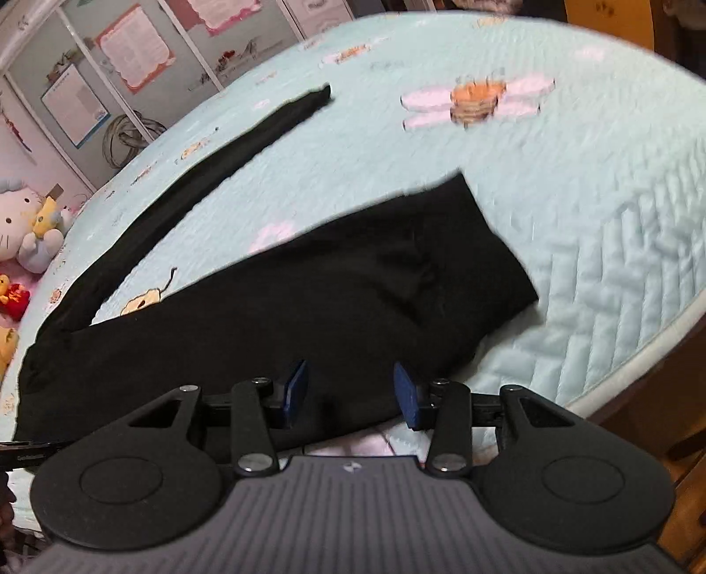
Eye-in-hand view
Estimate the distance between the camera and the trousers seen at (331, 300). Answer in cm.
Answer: approximately 20.4 cm
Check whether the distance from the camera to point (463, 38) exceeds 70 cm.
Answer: no
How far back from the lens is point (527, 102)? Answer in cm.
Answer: approximately 26.7 cm
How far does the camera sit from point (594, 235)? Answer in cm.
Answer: approximately 16.0 cm
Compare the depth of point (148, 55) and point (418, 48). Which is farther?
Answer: point (148, 55)
